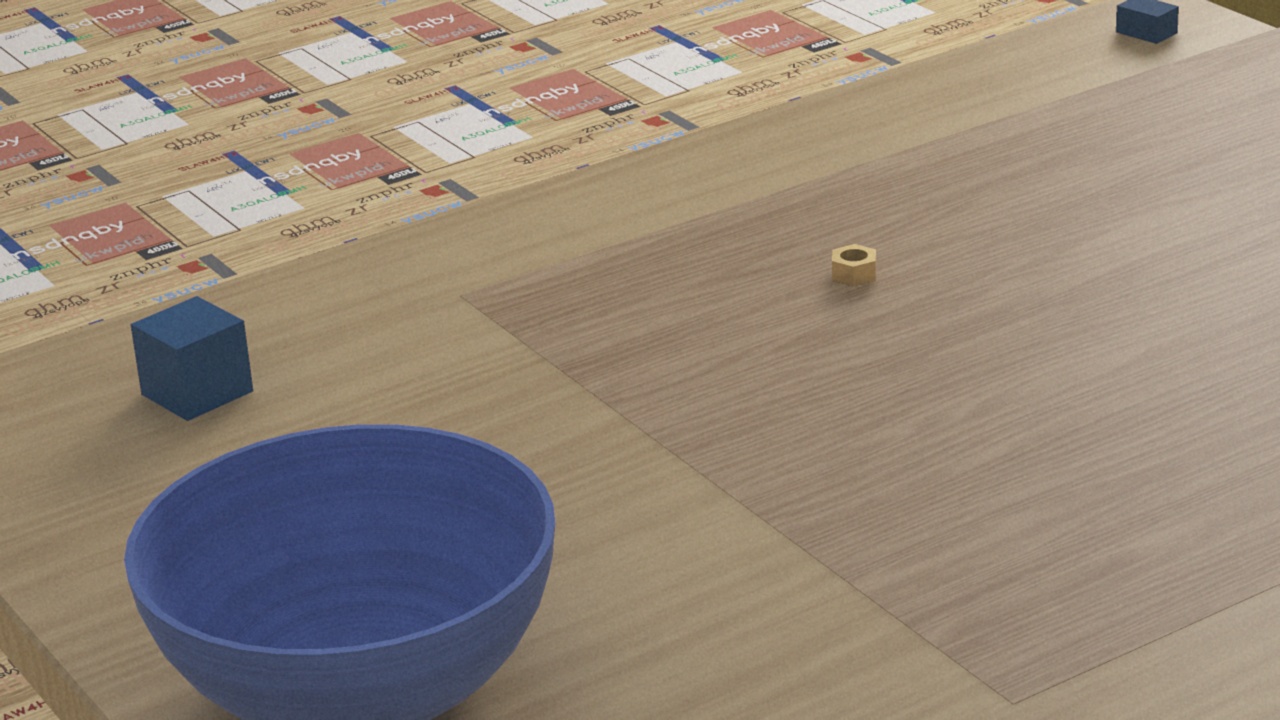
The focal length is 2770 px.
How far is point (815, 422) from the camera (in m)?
1.12
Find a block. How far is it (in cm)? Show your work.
Location: (1147, 20)
Edge pixels: (1116, 22), (1177, 22)
Apparent size = 1177 - 1116 = 61 px
Physical size ~ 3.2 cm
Distance = focal length * physical size / apparent size = 2770 * 3.2 / 61 = 145.3 cm
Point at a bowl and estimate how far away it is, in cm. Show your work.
Location: (344, 571)
Edge pixels: (126, 572), (548, 572)
Apparent size = 548 - 126 = 422 px
Physical size ~ 14.2 cm
Distance = focal length * physical size / apparent size = 2770 * 14.2 / 422 = 93.2 cm
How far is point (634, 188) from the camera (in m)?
1.33
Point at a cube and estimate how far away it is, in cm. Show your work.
Location: (192, 358)
Edge pixels: (183, 301), (201, 414)
Apparent size = sqrt((201 - 183)**2 + (414 - 301)**2) = 114 px
Physical size ~ 5.0 cm
Distance = focal length * physical size / apparent size = 2770 * 5.0 / 114 = 121.5 cm
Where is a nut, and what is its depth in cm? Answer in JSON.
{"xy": [854, 265], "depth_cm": 122.0}
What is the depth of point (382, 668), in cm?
88.9
